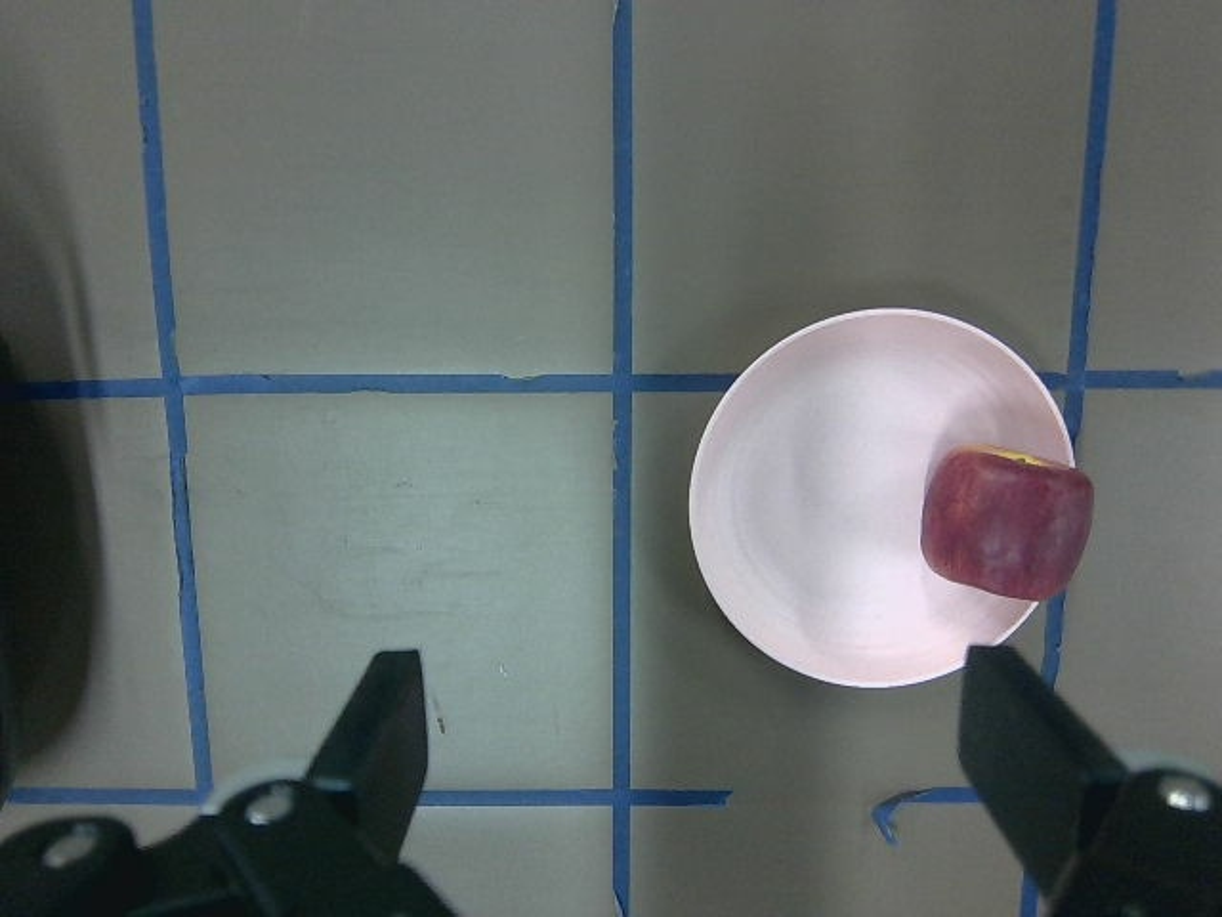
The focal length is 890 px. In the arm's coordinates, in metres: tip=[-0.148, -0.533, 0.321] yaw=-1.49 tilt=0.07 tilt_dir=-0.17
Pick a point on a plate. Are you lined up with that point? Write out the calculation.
Plate: pixel (825, 440)
Going straight down, the gripper lands at: (651, 446)
Gap right in the picture ≈ 0.092 m
Gap up in the picture ≈ 0.003 m
Picture right, in the arm's axes = (cos(yaw), sin(yaw)) = (cos(-1.49), sin(-1.49)) = (0.081, -0.997)
Picture up, in the arm's axes = (-sin(yaw), cos(yaw)) = (0.997, 0.081)
Move = gap right * picture right + gap up * picture up = 0.092 * (0.081, -0.997) + 0.003 * (0.997, 0.081) = (0.010, -0.091) m
Goal = tip + move = (-0.148, -0.533) + (0.010, -0.091) = (-0.138, -0.624) m
Distance to move = sqrt(0.010^2 + (-0.091)^2) = 0.092 m
Lined up (within 0.02 m)? 0.092 >= 0.02, so no
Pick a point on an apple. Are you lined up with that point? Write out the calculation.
Apple: pixel (1007, 514)
Going straight down, the gripper lands at: (651, 446)
Gap right in the picture ≈ 0.160 m
Gap up in the picture ≈ -0.025 m
Picture right, in the arm's axes = (cos(yaw), sin(yaw)) = (cos(-1.49), sin(-1.49)) = (0.081, -0.997)
Picture up, in the arm's axes = (-sin(yaw), cos(yaw)) = (0.997, 0.081)
Move = gap right * picture right + gap up * picture up = 0.160 * (0.081, -0.997) + (-0.025) * (0.997, 0.081) = (-0.012, -0.162) m
Goal = tip + move = (-0.148, -0.533) + (-0.012, -0.162) = (-0.160, -0.695) m
Distance to move = sqrt((-0.012)^2 + (-0.162)^2) = 0.162 m
Lined up (within 0.02 m)? 0.162 >= 0.02, so no
